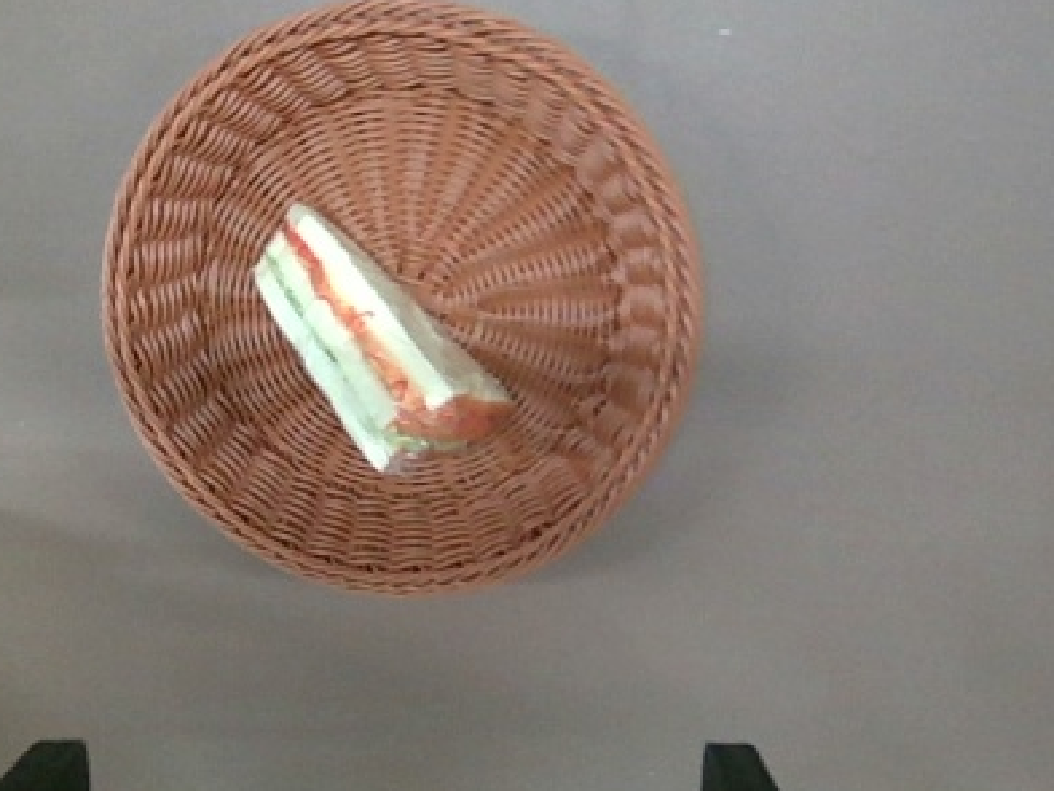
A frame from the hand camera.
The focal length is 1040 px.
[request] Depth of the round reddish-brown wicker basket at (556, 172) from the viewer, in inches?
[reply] I'd estimate 20.9 in.
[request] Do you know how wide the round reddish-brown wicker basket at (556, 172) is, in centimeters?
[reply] About 29.2 cm, judging by the image.
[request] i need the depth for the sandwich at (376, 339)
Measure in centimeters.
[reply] 46.9 cm.
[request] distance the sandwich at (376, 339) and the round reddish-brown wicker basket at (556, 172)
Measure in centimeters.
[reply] Roughly 13.8 cm in a straight line.
